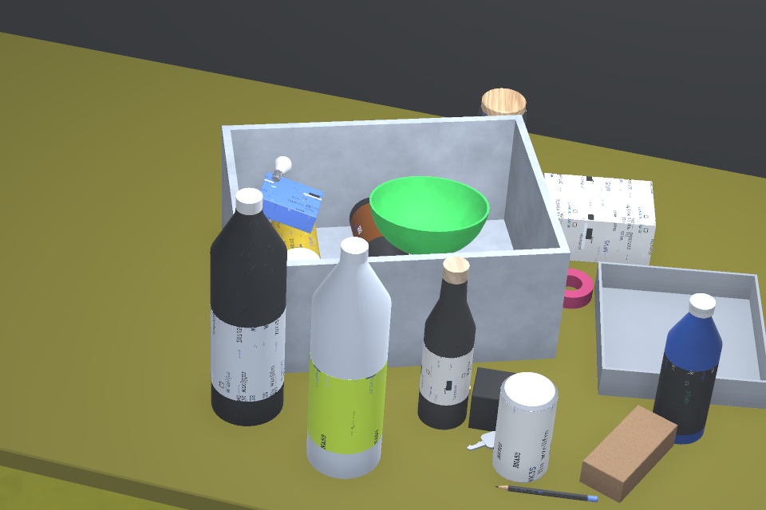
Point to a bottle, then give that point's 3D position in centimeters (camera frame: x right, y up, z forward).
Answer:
[689, 370], at (35.8, -13.5, 217.4)

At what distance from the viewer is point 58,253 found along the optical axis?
2.48 metres

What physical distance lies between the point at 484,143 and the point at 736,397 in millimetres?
485

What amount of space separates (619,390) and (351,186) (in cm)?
47.1

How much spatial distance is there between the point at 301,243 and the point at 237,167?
0.15m

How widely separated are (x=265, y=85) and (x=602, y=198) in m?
0.59

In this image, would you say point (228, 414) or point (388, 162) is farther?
point (388, 162)

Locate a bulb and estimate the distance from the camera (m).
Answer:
(281, 167), 2.424 m

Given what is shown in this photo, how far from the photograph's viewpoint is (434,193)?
8.036 feet

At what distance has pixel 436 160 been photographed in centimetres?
250.2

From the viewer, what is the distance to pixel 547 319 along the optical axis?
2.32 metres

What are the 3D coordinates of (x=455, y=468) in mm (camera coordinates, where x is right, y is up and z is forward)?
(85, -252, 2194)

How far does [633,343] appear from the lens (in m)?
2.39

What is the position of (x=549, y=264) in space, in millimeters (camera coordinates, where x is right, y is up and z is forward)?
(202, -11, 2262)

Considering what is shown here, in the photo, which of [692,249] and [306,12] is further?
[306,12]

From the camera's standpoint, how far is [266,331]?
214.9 cm

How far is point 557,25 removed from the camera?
2690 millimetres

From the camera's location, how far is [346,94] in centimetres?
285.7
